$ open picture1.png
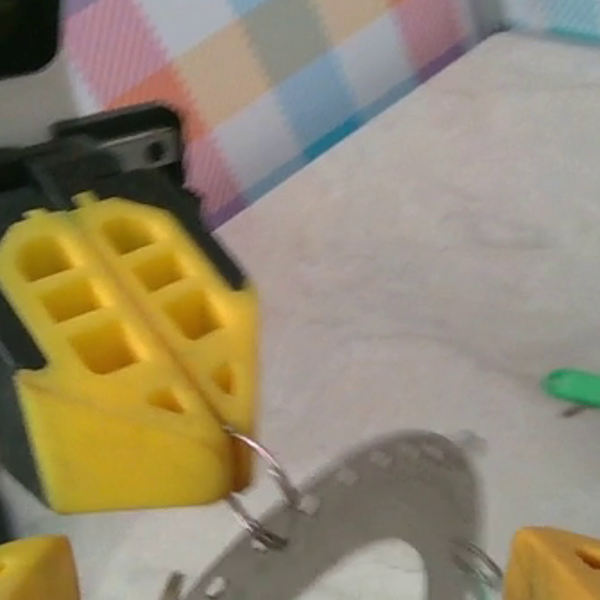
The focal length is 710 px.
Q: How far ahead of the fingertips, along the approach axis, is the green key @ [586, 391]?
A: Around 11.8 inches
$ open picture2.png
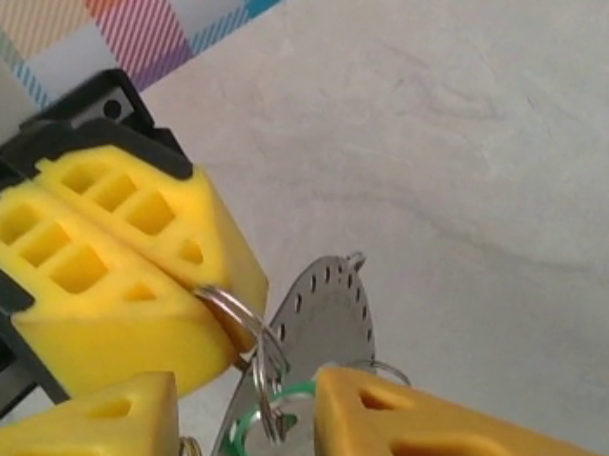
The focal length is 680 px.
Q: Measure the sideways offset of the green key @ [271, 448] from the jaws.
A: Right by 0.2 inches
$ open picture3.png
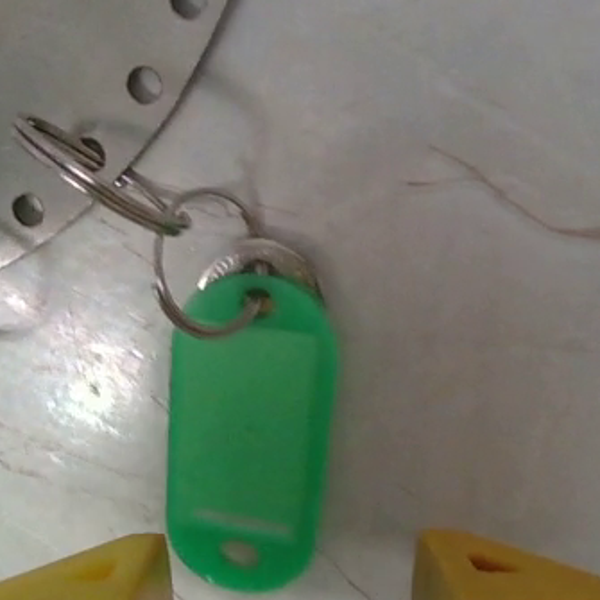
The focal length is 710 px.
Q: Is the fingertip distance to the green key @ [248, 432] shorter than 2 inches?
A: Yes
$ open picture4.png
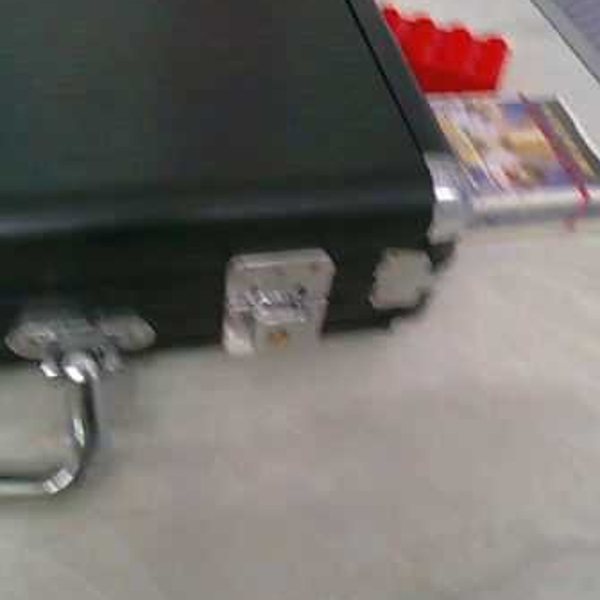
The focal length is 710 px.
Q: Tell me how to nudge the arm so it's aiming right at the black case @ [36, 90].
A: Left by 2.6 inches, up by 1.7 inches
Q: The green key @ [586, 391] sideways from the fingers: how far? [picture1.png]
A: Right by 7.4 inches
